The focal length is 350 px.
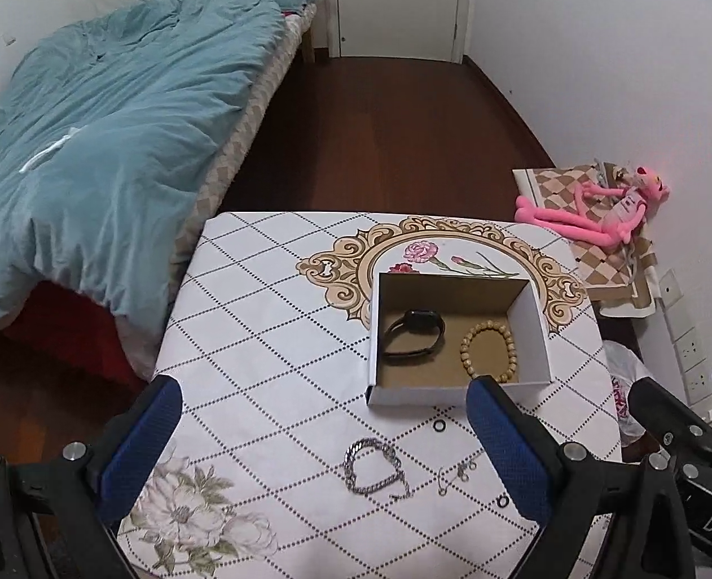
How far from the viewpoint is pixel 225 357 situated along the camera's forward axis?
37.6 centimetres

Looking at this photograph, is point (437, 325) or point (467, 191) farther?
point (467, 191)

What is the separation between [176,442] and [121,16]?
2004mm

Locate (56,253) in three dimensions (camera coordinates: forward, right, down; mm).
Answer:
(300, -358, -40)

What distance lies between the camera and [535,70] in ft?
4.003

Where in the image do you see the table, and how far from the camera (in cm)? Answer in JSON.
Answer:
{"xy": [262, 344], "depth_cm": 38.8}

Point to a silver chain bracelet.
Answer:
(372, 465)

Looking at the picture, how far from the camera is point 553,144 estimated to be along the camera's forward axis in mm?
1231

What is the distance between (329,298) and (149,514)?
0.337m

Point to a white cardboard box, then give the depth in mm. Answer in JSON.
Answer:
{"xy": [534, 327], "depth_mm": 341}

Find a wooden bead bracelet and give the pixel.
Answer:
(487,352)

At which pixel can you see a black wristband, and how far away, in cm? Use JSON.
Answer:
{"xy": [413, 334], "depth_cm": 39.9}

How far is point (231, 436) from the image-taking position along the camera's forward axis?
32.6cm

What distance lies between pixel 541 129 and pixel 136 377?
1716 millimetres

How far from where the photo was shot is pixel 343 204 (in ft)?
3.893

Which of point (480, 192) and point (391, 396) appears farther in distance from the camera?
point (480, 192)

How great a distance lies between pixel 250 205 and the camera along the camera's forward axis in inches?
46.20

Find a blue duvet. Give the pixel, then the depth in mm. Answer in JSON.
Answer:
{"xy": [76, 164], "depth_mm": 325}

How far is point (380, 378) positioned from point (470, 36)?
8.166ft

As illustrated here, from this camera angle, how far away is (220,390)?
1.161 feet

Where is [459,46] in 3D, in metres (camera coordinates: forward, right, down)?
(1.943, 0.786, -1.705)

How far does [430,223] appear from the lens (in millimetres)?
499

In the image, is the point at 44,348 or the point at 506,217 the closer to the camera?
the point at 44,348
